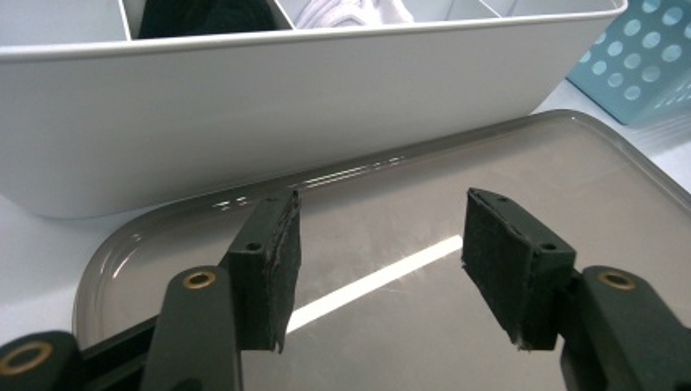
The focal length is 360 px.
### camera to point <351, 183> distance pls
17.6 cm.

### depth check: point <119, 175> vs point <422, 245>, which is farther
Point <422, 245>.

### Are the camera and point <188, 202> separated by more than 30 cm?
No.

### how far away is point <294, 140> from the camera in this shot
14.7 cm.

